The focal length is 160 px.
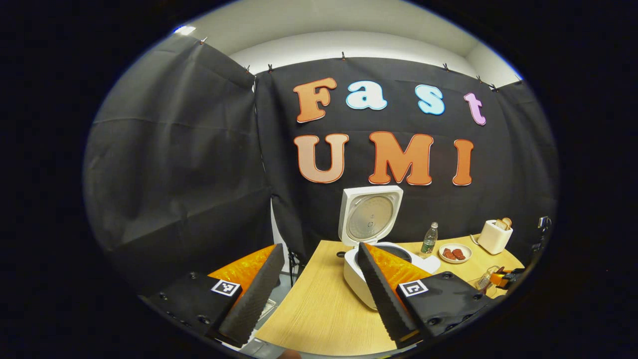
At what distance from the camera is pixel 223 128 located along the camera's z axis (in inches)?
26.32

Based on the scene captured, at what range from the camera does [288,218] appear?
110.4 centimetres

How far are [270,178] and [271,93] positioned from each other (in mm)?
702

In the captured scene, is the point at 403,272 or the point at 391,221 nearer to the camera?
the point at 403,272

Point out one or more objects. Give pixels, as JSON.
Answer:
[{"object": "cooker", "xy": [356, 269]}]

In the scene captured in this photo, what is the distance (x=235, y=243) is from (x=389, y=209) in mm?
741

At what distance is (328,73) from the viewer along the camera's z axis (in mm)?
805

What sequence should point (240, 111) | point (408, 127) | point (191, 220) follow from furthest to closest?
1. point (240, 111)
2. point (408, 127)
3. point (191, 220)

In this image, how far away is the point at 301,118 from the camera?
91.3 centimetres

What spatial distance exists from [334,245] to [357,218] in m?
0.45

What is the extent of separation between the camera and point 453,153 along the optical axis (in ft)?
2.12

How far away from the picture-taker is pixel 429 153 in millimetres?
701

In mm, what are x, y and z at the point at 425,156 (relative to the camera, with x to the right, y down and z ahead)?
(575, -153, 711)

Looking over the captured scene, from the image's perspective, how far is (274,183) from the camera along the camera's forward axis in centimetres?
105.3

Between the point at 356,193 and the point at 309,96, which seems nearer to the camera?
the point at 356,193

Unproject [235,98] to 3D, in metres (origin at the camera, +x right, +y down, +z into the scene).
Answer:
(-0.508, -0.579, 0.753)

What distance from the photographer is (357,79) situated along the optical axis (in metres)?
0.76
